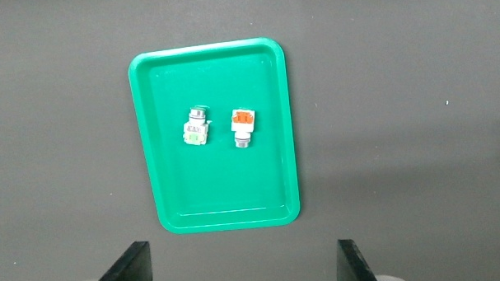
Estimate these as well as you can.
Give the vertical distance between the gripper's pointing direction and the orange-faced whitish button at (242, 126) in the hand-mounted camera view. Use mm.
up: 53 millimeters
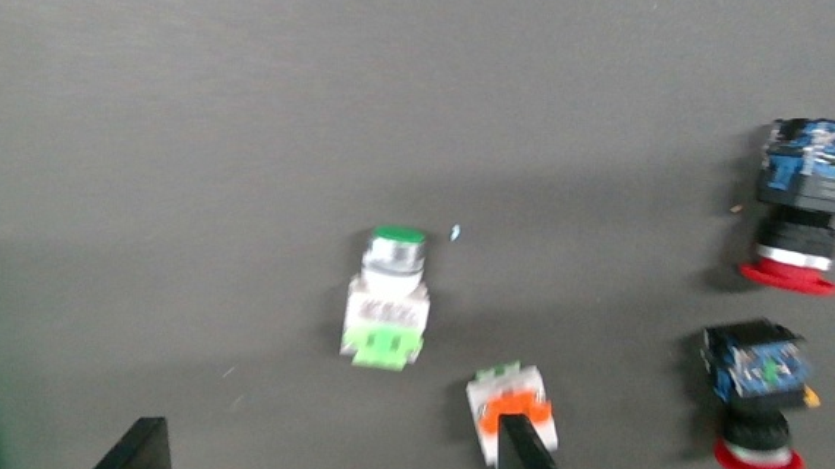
Give the vertical distance between the gripper's pointing direction and the green button at (383, 300) in the hand-mounted camera view. Use mm.
up: 24 millimeters
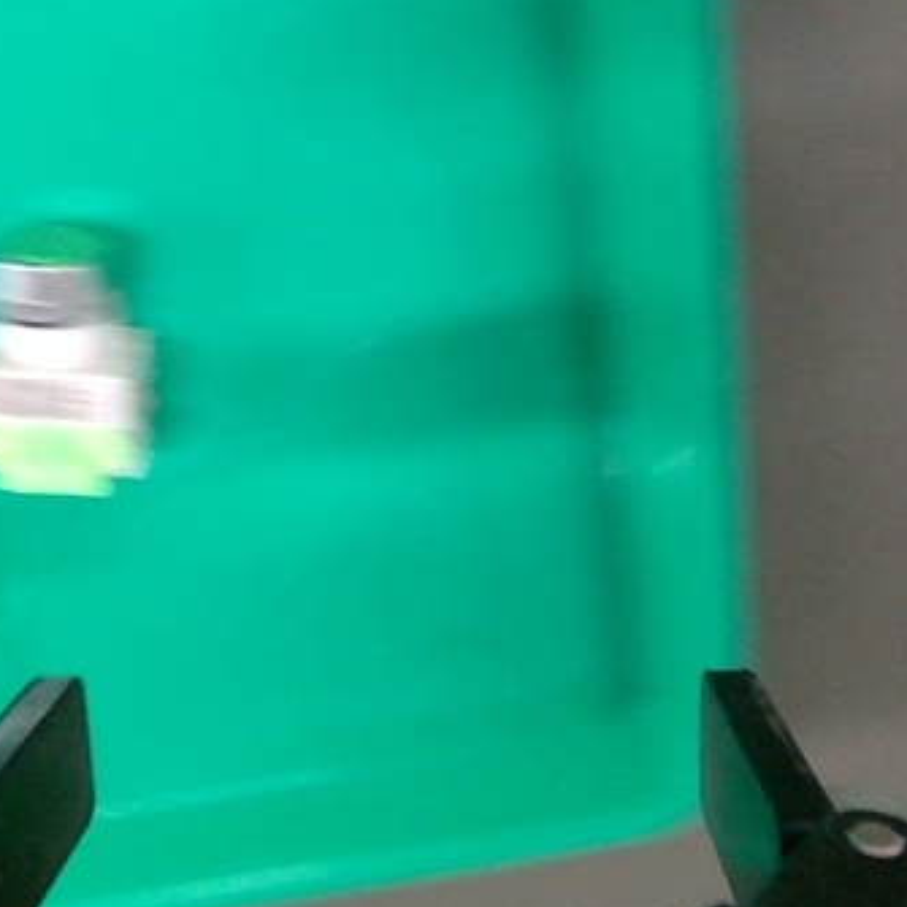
Give the vertical distance between the gripper's pointing direction and the green button at (52, 388) in the hand-mounted camera view. Use mm.
up: 44 millimeters
